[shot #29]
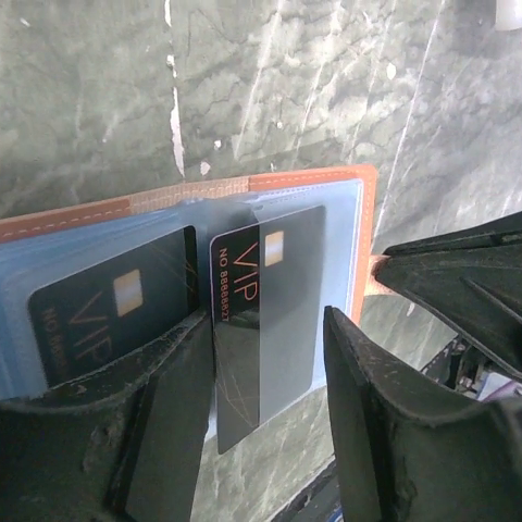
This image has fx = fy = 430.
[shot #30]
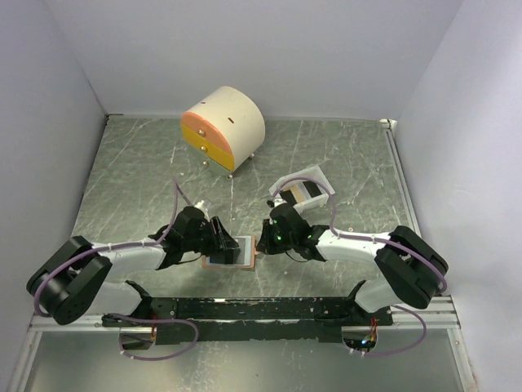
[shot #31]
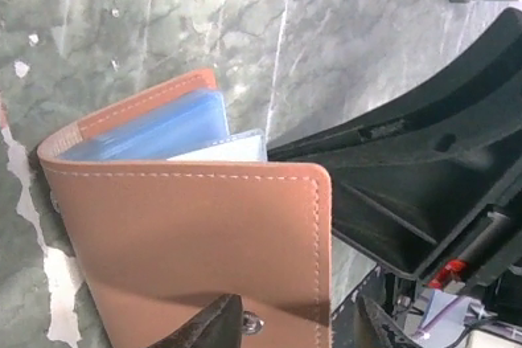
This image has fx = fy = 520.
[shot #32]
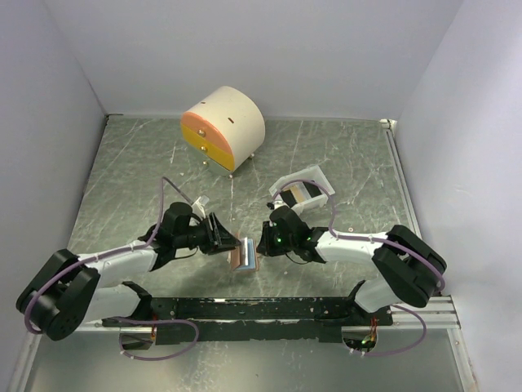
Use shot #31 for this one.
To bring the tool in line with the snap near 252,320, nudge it left.
